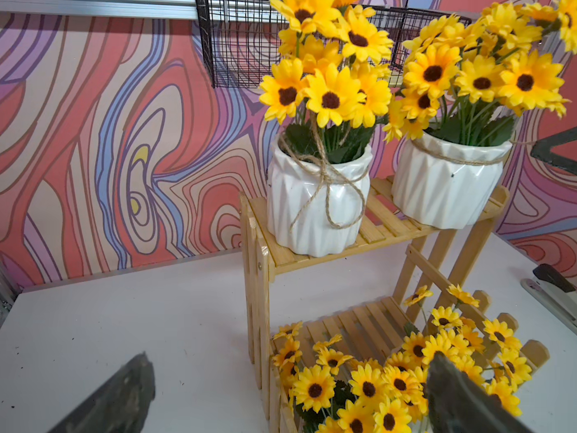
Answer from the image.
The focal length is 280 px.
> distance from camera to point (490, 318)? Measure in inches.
Around 21.6 inches.
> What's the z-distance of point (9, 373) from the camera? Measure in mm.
Around 420 millimeters.
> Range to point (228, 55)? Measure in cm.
Around 48.4 centimeters.
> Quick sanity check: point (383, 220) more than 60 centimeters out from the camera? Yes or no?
No.
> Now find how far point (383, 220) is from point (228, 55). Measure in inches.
Around 15.3 inches.
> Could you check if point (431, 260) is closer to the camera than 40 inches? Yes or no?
Yes.
